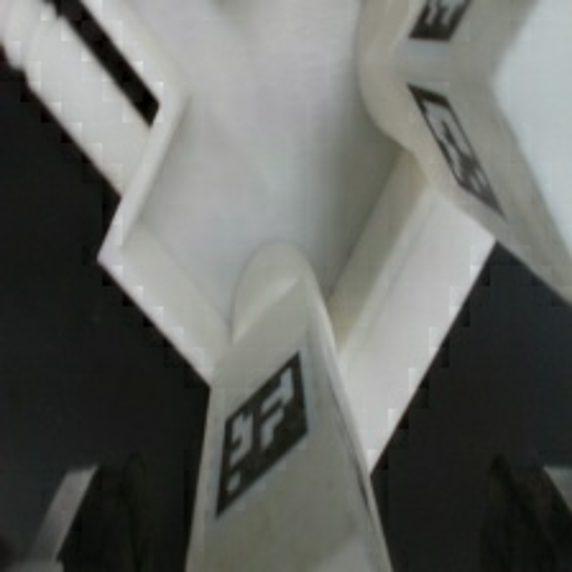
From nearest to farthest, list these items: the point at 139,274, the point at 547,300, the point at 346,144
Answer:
the point at 139,274
the point at 346,144
the point at 547,300

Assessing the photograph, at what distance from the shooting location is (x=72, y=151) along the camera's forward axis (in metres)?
0.13

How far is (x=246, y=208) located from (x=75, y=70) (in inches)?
2.19

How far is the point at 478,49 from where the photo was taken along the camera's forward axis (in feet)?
0.20

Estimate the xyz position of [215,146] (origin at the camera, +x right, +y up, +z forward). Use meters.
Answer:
(-0.025, 0.025, 0.136)

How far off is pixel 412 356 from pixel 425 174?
0.03 m

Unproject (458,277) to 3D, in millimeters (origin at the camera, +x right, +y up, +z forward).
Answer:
(52, 1, 124)

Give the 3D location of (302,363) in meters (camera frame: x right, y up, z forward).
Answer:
(0.003, -0.010, 0.088)

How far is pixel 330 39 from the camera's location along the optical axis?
13.4 centimetres

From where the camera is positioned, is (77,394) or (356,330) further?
(77,394)

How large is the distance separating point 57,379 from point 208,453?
0.280 ft

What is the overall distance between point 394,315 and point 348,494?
0.07m

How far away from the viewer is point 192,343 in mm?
120

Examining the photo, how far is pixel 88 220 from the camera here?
0.451 feet

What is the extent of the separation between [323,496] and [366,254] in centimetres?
8.1

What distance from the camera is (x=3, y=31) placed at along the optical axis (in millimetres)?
108

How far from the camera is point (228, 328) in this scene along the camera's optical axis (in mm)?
146

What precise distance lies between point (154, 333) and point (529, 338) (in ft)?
0.48

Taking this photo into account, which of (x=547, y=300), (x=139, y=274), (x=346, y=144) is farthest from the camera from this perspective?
(x=547, y=300)

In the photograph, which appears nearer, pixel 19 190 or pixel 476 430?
pixel 19 190

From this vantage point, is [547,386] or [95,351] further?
[547,386]

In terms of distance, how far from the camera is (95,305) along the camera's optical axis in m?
0.14

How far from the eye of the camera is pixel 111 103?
11.5cm
